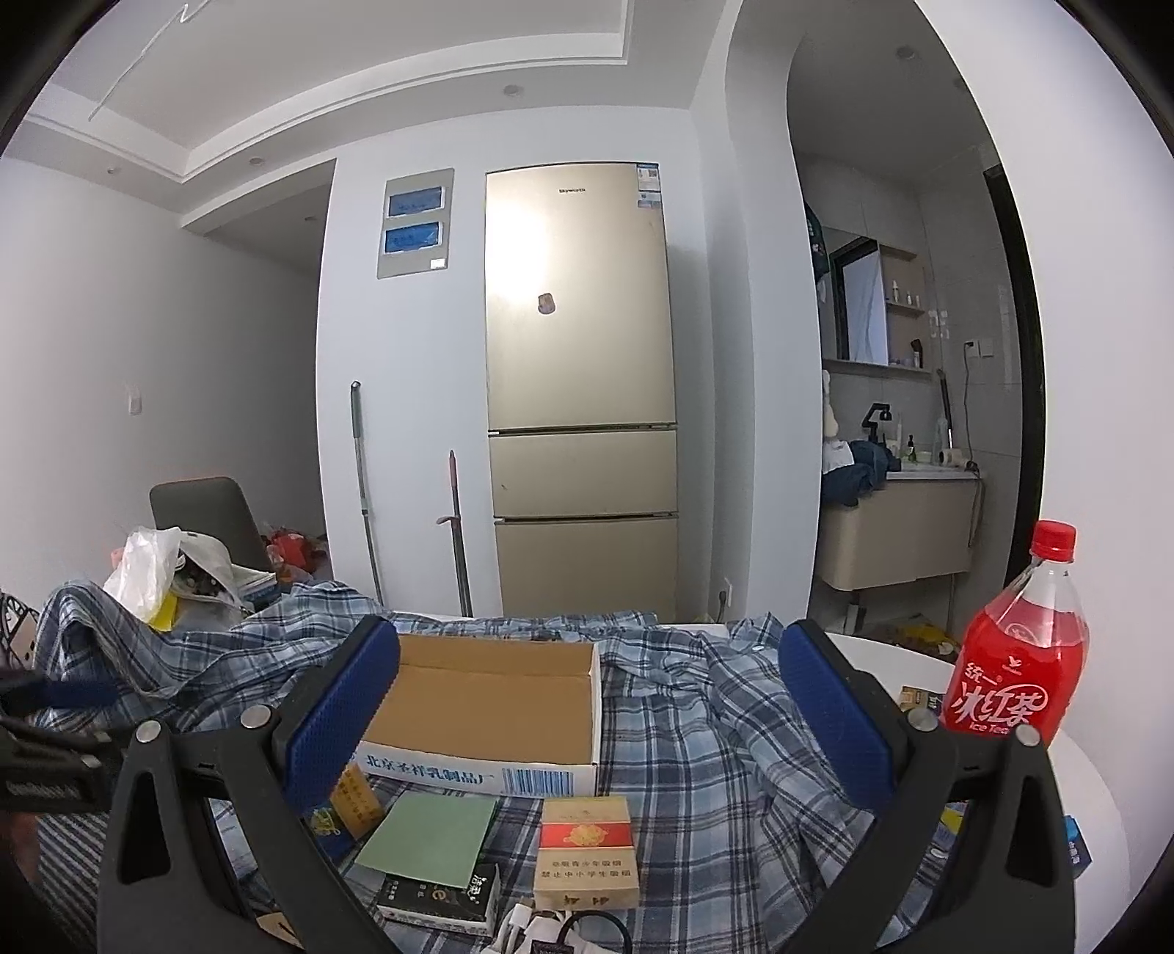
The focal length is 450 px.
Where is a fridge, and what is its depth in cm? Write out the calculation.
Pixel: (577, 263)
Edges: (488, 395), (673, 391)
Span in pixels = sqrt((673 - 488)^2 + (395 - 391)^2) = 185 px
Physical span: about 51.1 cm
Depth = focal length * physical span / span in pixels = 450 * 51.1 / 185 = 124.3 cm
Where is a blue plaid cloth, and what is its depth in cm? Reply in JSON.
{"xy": [743, 823], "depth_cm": 22.7}
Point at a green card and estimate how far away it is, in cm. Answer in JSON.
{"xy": [430, 836], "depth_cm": 20.9}
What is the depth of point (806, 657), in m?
0.091
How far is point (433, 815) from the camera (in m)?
0.231
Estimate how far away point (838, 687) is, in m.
0.075
